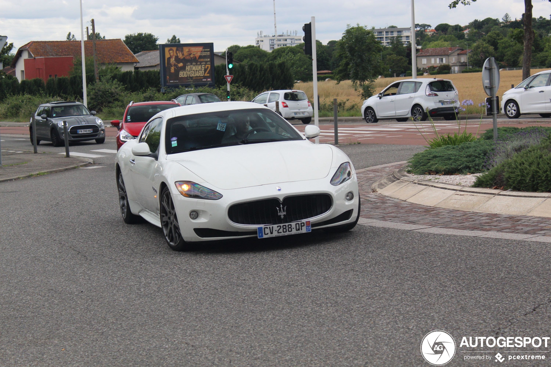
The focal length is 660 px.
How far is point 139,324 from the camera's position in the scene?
4316mm

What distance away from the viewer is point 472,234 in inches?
256

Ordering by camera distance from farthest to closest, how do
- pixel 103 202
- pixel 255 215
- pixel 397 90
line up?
pixel 397 90 > pixel 103 202 > pixel 255 215

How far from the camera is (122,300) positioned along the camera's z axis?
4.91 metres

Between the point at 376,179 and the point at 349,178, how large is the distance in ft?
14.9

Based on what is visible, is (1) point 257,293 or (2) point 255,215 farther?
(2) point 255,215

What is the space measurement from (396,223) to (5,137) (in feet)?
100

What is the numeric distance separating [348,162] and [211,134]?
5.19 feet

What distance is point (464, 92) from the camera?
151 ft

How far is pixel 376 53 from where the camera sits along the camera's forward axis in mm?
39219

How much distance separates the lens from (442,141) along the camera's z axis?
11.0m

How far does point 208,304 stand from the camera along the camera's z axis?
15.3 feet

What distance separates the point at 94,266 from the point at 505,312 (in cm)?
373

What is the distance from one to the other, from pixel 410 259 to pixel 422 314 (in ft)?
4.94

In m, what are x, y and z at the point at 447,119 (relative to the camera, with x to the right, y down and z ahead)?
(7.13, -2.64, 27.11)

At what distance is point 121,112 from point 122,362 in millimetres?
46253

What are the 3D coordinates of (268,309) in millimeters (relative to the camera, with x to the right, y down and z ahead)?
(-45, 858, 4457)

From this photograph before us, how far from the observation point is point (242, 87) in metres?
53.4

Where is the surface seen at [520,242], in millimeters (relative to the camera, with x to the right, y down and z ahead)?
(2265, 543, 6055)

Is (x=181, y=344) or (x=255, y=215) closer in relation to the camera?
(x=181, y=344)

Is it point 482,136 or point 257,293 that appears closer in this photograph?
point 257,293

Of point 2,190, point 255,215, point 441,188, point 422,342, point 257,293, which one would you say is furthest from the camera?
point 2,190

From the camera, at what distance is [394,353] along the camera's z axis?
11.7 ft
